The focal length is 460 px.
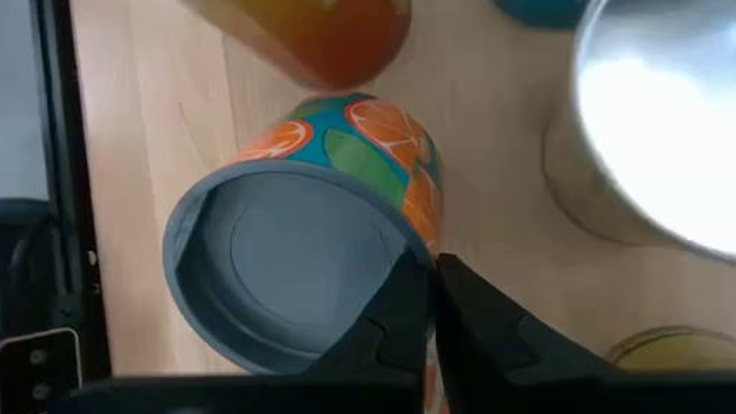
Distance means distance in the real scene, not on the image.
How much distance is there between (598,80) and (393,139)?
53 mm

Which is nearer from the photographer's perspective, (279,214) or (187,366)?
(279,214)

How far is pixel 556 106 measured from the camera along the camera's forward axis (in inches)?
6.72

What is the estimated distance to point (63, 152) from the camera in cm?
30.2

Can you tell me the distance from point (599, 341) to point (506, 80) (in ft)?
0.344

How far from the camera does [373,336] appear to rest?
0.065m

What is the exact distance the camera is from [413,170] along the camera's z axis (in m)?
0.115

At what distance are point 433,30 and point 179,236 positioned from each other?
13.3 centimetres

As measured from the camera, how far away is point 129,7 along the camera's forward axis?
29.5 cm

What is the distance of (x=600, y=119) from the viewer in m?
0.079

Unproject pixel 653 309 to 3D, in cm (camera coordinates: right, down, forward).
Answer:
(10.2, 3.6, 15.8)

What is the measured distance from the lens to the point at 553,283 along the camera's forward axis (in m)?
0.169

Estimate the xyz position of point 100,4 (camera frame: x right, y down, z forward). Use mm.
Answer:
(-172, -131, 302)

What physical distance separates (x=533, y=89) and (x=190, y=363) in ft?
0.762

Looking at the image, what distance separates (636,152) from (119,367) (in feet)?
0.995

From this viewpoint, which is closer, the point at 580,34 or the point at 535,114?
the point at 580,34

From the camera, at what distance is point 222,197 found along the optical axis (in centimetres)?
11.7

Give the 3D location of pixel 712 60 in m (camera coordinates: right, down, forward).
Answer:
(0.059, -0.025, 0.075)

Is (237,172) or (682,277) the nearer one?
(237,172)

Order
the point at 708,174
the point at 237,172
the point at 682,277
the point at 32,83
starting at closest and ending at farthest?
the point at 708,174
the point at 237,172
the point at 682,277
the point at 32,83

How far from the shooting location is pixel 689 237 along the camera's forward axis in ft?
0.243

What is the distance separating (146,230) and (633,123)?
0.272m

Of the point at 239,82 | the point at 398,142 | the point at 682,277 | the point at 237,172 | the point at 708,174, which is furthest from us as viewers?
the point at 239,82
